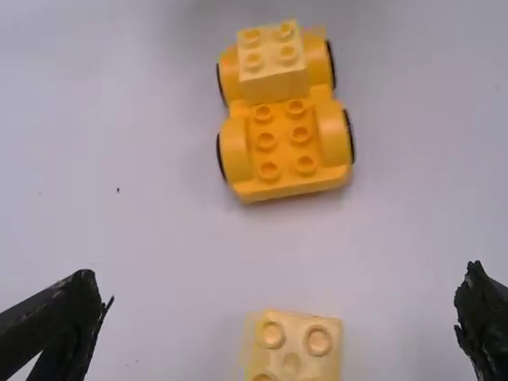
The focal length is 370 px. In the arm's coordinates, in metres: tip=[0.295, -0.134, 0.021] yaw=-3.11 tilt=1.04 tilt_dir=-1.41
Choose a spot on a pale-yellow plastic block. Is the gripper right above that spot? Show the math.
Pale-yellow plastic block: pixel (296, 344)
Spot straight below the gripper: (301, 317)
Gap right in the image ~ -0.002 m
Gap up in the image ~ -0.009 m
Image right, in the arm's axes = (cos(yaw), sin(yaw)) = (cos(-3.11), sin(-3.11)) = (-1.000, -0.032)
Image up, in the arm's axes = (-sin(yaw), cos(yaw)) = (0.032, -1.000)
Move = gap right * image right + gap up * image up = -0.002 * (-1.000, -0.032) + (-0.009) * (0.032, -1.000) = (0.002, 0.009) m
Target = tip + move = (0.295, -0.134) + (0.002, 0.009) = (0.297, -0.125) m
Length of the move = sqrt(0.002**2 + 0.009**2) = 0.009 m
Lined up (within 0.02 m)? 0.009 < 0.02, so yes
